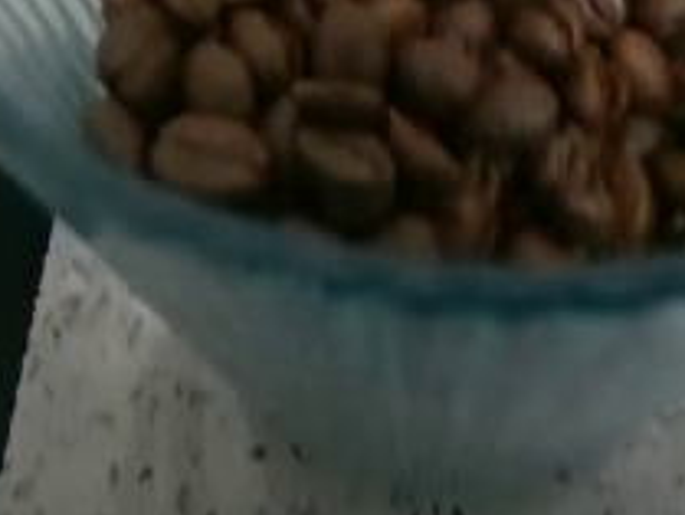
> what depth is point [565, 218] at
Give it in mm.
about 105 mm
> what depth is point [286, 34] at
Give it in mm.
about 106 mm
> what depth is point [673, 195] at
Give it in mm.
about 107 mm
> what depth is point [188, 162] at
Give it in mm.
about 98 mm
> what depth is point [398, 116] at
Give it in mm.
about 103 mm
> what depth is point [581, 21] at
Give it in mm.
about 108 mm
